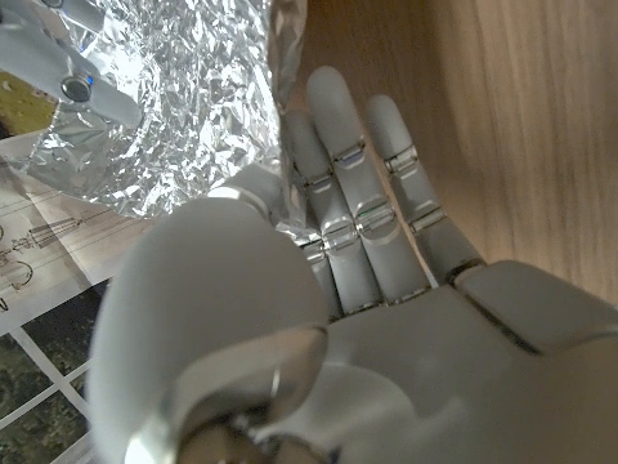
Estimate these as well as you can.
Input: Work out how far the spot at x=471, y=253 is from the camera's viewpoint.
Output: 0.094 m
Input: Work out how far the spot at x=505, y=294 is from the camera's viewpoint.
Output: 0.066 m
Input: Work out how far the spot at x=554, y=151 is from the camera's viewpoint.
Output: 0.122 m
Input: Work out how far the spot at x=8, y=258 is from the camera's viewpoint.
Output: 0.362 m
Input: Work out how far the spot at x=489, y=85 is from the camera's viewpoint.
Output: 0.134 m
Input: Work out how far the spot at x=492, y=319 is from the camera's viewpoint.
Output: 0.063 m
